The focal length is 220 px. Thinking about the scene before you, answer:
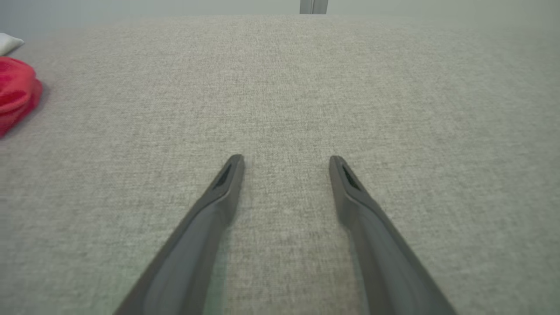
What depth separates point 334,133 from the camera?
0.117 meters

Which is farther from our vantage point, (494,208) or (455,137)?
(455,137)

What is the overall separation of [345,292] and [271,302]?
0.085ft

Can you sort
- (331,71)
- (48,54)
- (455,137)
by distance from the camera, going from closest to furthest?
(455,137) < (331,71) < (48,54)

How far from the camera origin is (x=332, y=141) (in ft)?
0.374

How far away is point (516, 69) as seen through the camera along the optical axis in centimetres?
17.0

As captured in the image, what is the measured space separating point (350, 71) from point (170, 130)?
13.0cm

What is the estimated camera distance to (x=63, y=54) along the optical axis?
182 millimetres

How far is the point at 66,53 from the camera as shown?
0.184m

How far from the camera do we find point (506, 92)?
0.146 m

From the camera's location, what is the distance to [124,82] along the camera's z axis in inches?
5.81

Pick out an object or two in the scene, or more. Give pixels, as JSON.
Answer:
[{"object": "white scrap", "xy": [8, 41]}]

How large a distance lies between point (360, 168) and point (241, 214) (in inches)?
2.37

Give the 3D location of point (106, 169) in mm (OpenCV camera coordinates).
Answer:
(-84, 9, 101)

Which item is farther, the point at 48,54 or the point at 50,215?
the point at 48,54

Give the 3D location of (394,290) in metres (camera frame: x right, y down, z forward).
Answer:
(0.030, 0.036, 0.053)

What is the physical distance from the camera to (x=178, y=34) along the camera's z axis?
0.203 m

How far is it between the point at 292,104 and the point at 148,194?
90 millimetres
